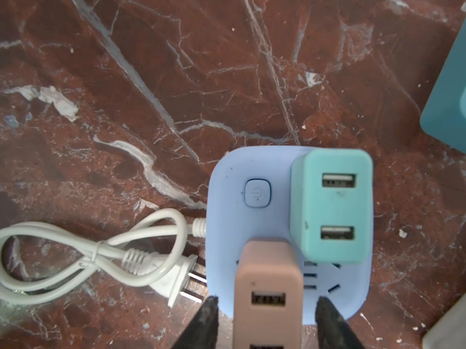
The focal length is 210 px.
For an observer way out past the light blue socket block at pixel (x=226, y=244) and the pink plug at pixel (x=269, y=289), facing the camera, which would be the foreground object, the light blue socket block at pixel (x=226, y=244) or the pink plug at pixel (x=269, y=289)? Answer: the light blue socket block
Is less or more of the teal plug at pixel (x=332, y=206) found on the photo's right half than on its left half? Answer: more
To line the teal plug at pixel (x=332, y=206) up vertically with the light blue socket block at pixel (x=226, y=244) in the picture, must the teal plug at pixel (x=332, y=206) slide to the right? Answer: no
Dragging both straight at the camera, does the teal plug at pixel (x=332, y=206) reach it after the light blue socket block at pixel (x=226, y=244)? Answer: no
